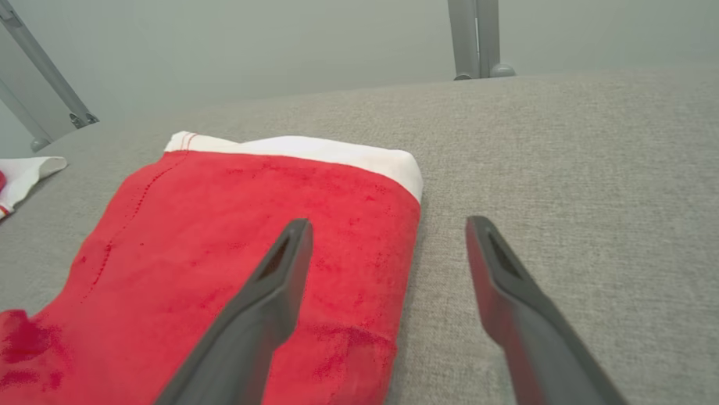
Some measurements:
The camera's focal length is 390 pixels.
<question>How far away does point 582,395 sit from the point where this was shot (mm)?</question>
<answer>Its depth is about 61 millimeters.</answer>
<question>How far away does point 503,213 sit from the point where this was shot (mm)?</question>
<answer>Its depth is about 192 millimeters.</answer>
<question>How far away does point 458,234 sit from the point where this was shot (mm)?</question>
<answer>Its depth is about 191 millimeters.</answer>
